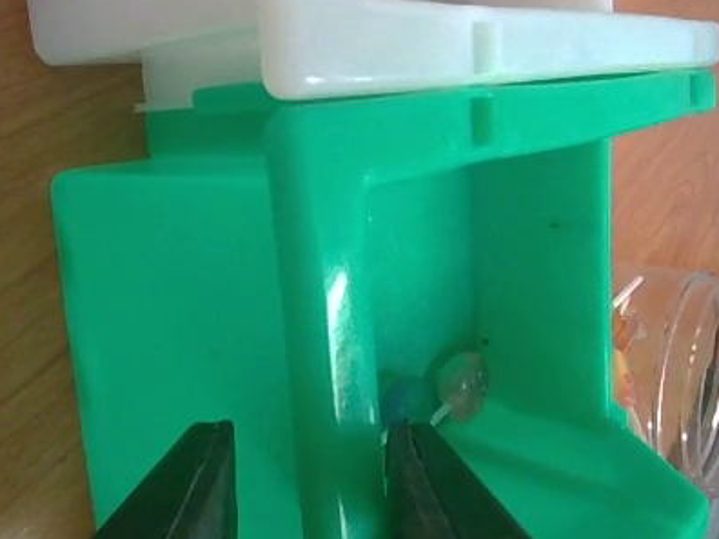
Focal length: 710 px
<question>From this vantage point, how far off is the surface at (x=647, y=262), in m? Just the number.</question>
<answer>0.382</answer>
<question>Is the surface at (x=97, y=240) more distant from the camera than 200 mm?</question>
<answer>no</answer>
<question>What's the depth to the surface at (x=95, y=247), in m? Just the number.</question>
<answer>0.122</answer>
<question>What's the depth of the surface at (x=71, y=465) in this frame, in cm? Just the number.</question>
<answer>14.1</answer>
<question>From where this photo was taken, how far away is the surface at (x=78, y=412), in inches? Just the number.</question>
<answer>5.5</answer>
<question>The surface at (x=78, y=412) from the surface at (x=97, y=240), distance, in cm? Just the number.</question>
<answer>4.0</answer>
